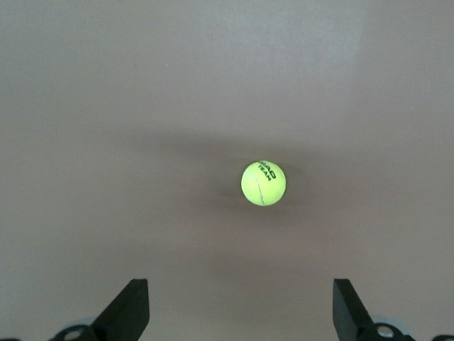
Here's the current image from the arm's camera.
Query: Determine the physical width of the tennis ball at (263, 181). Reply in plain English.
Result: About 2.5in.
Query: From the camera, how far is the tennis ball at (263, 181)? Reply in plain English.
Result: Around 17.3in.
